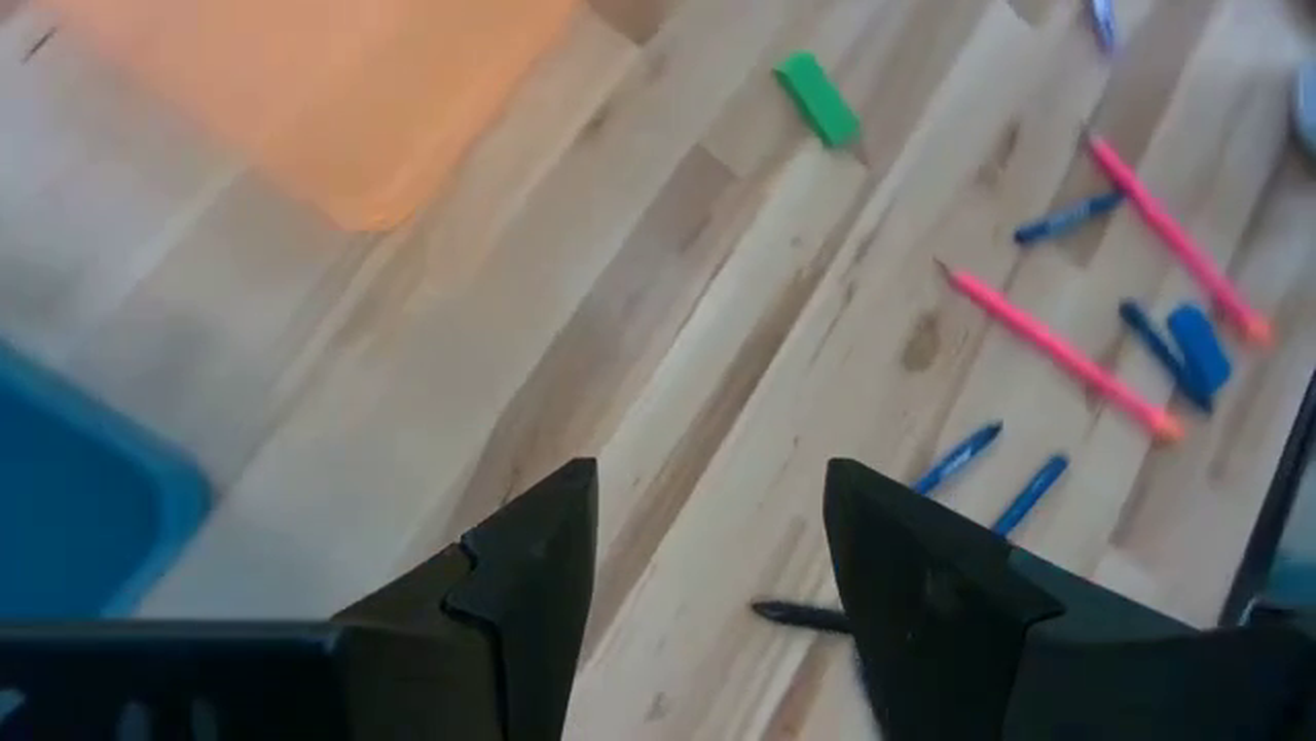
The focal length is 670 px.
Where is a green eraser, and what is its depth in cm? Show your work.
Location: (802, 75)
Endpoints: (787, 57), (848, 142)
Size in pixels = sqrt((848 - 787)^2 + (142 - 57)^2) = 105 px
Real size ≈ 5.1 cm
Depth = focal length * real size / size in pixels = 670 * 5.1 / 105 = 32.5 cm
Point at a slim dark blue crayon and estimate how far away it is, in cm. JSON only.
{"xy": [1072, 217], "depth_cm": 37.1}
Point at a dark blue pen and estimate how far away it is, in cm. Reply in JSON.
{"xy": [967, 451], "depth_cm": 33.9}
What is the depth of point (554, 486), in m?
0.093
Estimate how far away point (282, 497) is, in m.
0.251
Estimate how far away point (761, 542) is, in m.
0.306
